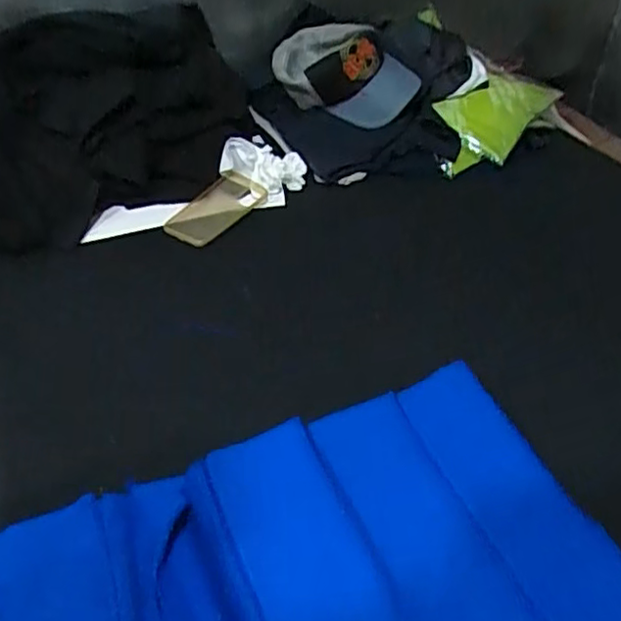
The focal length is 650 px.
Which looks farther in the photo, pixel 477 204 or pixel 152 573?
pixel 477 204

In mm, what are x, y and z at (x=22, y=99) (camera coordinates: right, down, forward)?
(-452, -331, 1025)

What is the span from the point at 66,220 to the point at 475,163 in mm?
640

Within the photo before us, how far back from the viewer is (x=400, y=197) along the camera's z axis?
1.073 meters

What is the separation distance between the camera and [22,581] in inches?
21.51

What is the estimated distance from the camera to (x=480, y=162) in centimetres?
106.4

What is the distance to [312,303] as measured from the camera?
1.045 m

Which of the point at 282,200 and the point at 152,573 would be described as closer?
the point at 152,573

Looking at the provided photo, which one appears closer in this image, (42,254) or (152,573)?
(152,573)

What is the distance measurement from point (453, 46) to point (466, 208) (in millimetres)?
327

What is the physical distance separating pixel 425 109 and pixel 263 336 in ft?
1.531

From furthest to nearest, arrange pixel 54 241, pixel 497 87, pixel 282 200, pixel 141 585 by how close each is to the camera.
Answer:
pixel 497 87
pixel 282 200
pixel 54 241
pixel 141 585

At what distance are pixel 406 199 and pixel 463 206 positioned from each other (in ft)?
0.320

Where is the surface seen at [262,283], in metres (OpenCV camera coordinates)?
(-0.075, -0.042, 1.027)

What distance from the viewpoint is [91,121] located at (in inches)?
36.78

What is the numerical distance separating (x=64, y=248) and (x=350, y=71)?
1.780 ft

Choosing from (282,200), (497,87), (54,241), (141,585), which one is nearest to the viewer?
(141,585)

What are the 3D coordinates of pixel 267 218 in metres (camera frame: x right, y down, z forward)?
(-0.066, -0.142, 1.011)

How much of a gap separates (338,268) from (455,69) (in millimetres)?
426

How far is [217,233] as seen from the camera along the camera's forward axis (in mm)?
931

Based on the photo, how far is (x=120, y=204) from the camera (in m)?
0.959

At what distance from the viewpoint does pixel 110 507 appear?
590 millimetres

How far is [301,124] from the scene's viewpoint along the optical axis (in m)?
1.104
